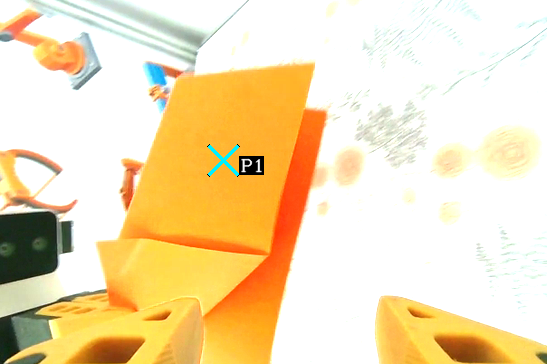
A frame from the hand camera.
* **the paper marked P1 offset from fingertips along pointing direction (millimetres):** 97
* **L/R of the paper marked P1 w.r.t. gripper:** left
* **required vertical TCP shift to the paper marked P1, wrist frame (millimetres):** up: 4
